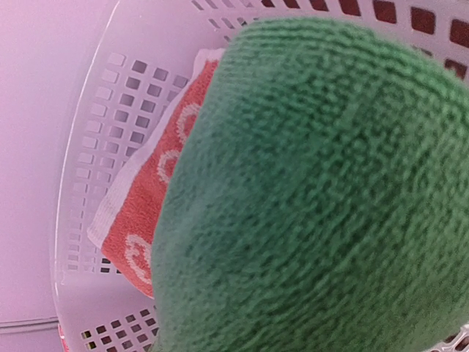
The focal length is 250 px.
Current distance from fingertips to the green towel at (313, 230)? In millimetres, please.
The distance separating the green towel at (313, 230) from the fingertips is 58 mm.
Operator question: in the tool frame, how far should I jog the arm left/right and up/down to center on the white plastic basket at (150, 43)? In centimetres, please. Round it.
To center the white plastic basket at (150, 43) on the tool axis, the gripper moves 5 cm left and 11 cm up.
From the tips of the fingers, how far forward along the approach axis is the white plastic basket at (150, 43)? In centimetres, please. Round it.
For the fingertips to be even with the white plastic basket at (150, 43), the arm must advance 7 cm.
